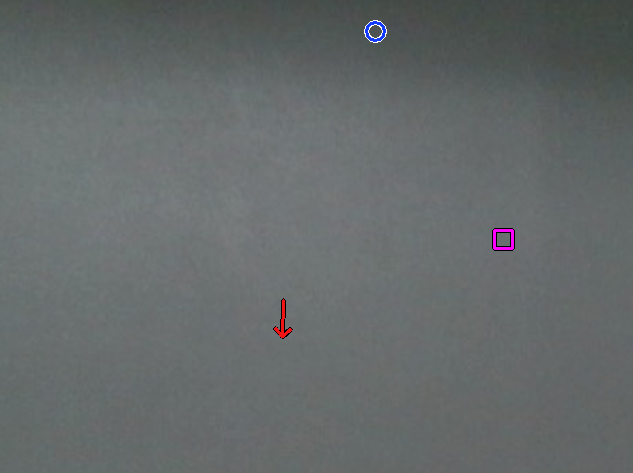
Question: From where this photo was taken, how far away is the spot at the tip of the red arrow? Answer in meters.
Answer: approximately 0.597 metres

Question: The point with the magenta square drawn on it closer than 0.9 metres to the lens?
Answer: yes

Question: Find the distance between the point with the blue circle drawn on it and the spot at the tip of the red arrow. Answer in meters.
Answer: approximately 0.224 metres

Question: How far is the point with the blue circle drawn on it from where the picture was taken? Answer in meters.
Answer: approximately 0.605 metres

